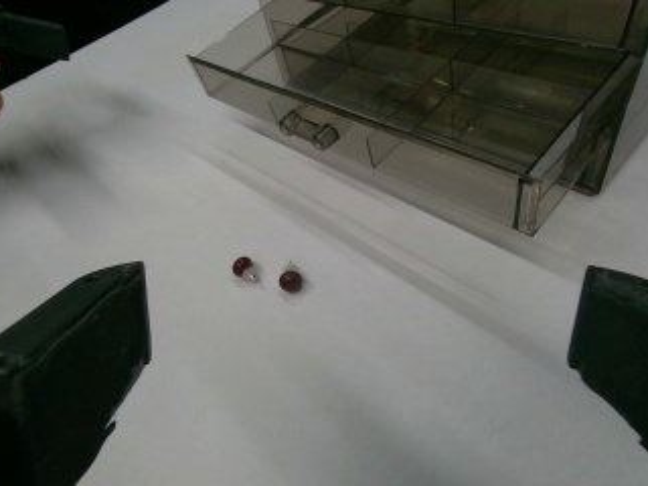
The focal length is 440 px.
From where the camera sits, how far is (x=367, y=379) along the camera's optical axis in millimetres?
181

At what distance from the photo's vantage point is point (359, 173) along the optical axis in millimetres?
263

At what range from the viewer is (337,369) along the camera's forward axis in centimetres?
18.7

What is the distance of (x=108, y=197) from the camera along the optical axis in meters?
0.308

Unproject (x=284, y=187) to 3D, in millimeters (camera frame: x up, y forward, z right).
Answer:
(34, 270, -24)

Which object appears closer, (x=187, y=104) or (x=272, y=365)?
(x=272, y=365)

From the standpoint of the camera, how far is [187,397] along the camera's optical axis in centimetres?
19.4

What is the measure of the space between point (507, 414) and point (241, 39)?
26.6 cm

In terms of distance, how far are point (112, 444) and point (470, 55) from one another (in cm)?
24.3

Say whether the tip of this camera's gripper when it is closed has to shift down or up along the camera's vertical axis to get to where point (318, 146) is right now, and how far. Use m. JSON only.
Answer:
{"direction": "up", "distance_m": 0.053}

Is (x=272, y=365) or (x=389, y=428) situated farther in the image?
(x=272, y=365)

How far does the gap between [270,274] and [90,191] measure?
178 millimetres

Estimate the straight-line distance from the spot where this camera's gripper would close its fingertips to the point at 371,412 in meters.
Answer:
0.085

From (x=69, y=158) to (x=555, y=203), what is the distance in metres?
0.355

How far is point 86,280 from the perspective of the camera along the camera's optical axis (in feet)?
0.247

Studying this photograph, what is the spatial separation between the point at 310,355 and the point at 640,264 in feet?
0.473

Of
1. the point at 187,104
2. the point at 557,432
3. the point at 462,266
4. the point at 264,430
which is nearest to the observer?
the point at 557,432

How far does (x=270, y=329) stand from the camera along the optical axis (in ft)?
0.681

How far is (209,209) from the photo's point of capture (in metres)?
0.274

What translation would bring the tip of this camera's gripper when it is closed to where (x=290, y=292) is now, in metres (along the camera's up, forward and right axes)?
(-0.018, 0.105, -0.023)

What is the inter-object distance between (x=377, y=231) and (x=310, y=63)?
14.3cm

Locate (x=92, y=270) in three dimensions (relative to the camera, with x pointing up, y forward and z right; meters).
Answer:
(-0.017, 0.262, -0.141)

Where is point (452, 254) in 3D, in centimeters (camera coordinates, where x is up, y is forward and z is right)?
(-0.5, 21.1, 6.1)

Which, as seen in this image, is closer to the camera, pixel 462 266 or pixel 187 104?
pixel 462 266

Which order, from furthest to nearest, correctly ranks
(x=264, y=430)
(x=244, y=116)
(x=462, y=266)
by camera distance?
(x=244, y=116) → (x=462, y=266) → (x=264, y=430)

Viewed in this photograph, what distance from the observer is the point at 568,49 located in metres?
0.179

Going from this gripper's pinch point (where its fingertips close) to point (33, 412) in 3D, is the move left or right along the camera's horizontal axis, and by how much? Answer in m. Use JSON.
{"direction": "left", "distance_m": 0.042}
